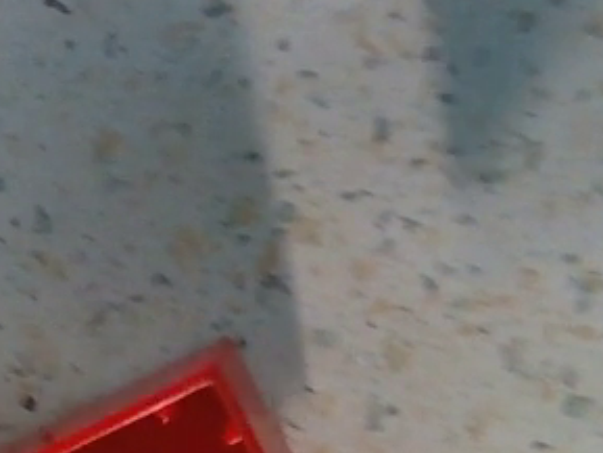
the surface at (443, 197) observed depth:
10.9 cm.
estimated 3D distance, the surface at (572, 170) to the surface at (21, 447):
8.3 cm.
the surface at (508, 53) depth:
10.7 cm.
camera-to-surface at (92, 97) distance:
10.5 cm.
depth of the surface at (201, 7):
10.5 cm.
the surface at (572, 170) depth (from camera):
11.0 cm.
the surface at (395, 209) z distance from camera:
10.9 cm.
